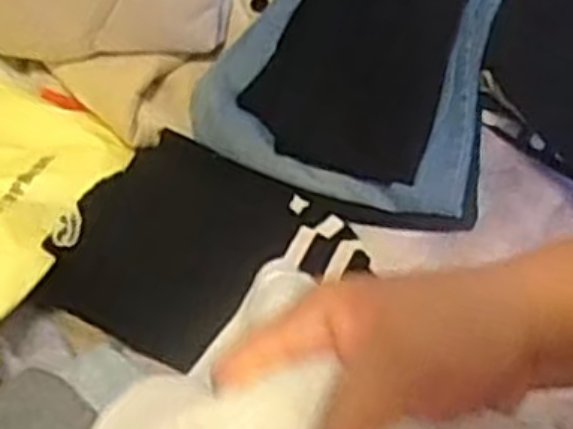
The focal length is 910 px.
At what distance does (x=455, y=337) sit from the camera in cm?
30.5

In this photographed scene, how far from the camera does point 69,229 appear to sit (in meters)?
0.833

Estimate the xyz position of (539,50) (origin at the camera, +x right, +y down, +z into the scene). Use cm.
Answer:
(28.3, -18.3, 96.9)

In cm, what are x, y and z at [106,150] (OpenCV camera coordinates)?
(-18.3, -7.1, 99.1)

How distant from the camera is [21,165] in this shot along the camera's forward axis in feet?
3.157

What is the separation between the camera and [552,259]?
1.074ft

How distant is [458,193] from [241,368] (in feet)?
2.077

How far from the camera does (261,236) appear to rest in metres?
0.917

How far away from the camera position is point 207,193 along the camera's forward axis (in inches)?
36.53

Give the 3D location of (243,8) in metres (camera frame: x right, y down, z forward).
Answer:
(-0.048, -0.241, 1.055)

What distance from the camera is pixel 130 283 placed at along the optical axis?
89.6cm

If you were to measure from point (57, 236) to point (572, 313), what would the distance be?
590mm

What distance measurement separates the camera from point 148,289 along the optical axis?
0.900 meters

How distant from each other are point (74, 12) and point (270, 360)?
0.774 m

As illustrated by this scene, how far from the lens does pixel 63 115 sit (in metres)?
1.023
